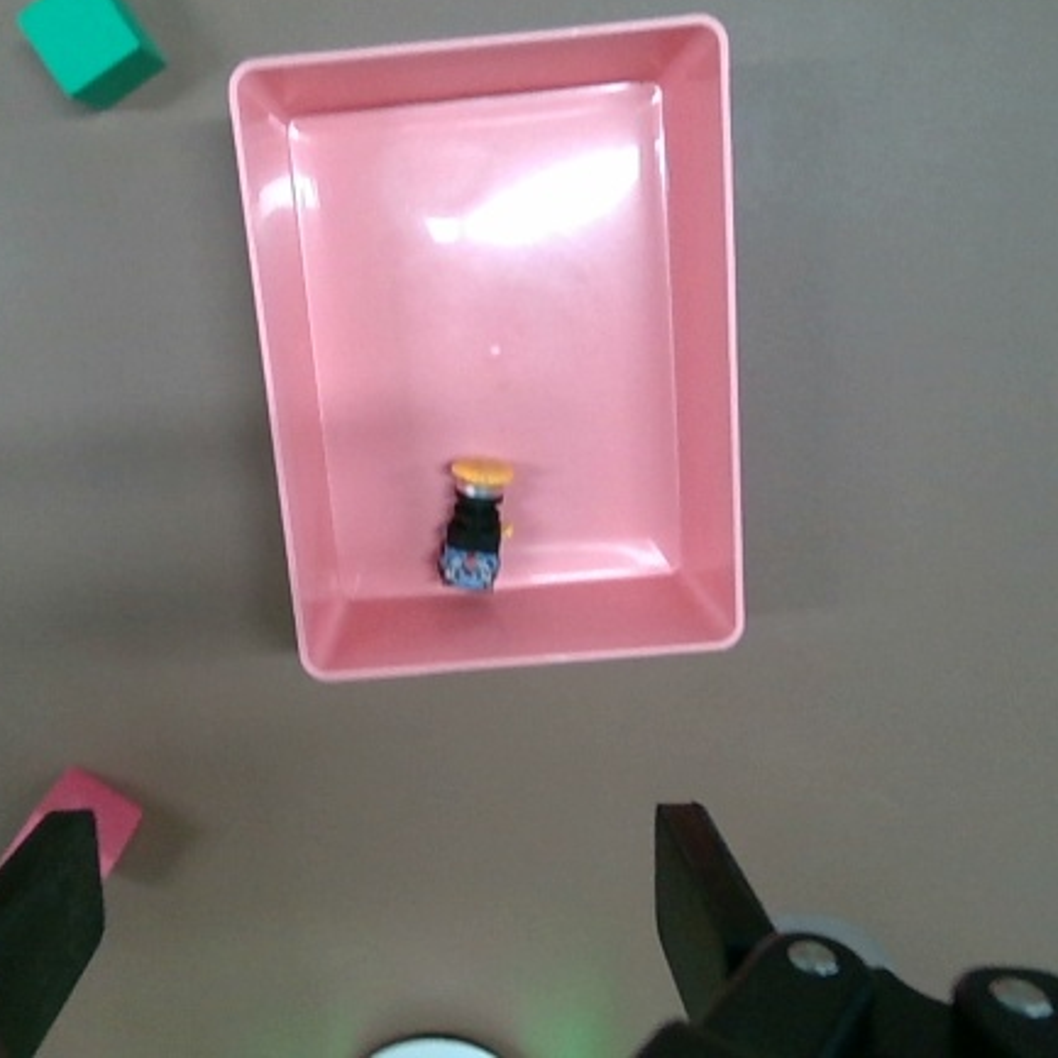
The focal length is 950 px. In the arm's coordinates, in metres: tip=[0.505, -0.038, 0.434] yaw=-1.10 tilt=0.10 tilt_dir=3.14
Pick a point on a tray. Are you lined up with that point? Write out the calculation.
Tray: pixel (722, 323)
Going straight down, the gripper lands at: (449, 427)
Offset right in the picture ~ 0.144 m
Offset up in the picture ~ 0.067 m
Picture right, in the arm's axes = (cos(yaw), sin(yaw)) = (cos(-1.10), sin(-1.10)) = (0.454, -0.891)
Picture up, in the arm's axes = (-sin(yaw), cos(yaw)) = (0.891, 0.454)
Move = offset right * picture right + offset up * picture up = 0.144 * (0.454, -0.891) + 0.067 * (0.891, 0.454) = (0.125, -0.098) m
New position = tip + move = (0.505, -0.038) + (0.125, -0.098) = (0.630, -0.136) m
Distance to move = sqrt(0.125**2 + (-0.098)**2) = 0.159 m
Lined up (within 0.02 m)? 0.159 >= 0.02, so no
